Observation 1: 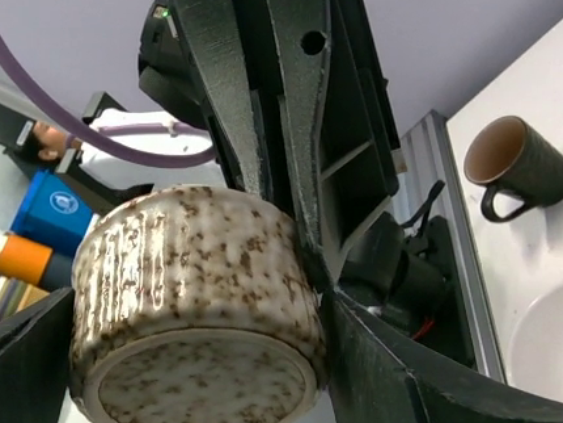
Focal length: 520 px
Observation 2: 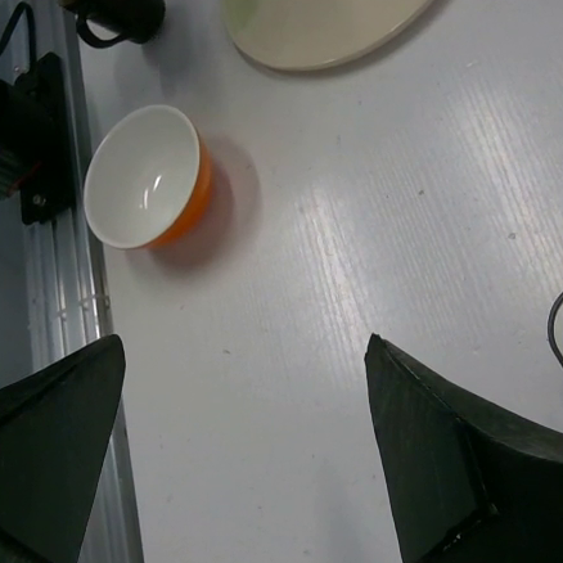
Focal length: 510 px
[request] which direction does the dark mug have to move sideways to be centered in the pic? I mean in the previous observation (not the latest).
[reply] Left.
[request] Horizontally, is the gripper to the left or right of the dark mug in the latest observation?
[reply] Right.
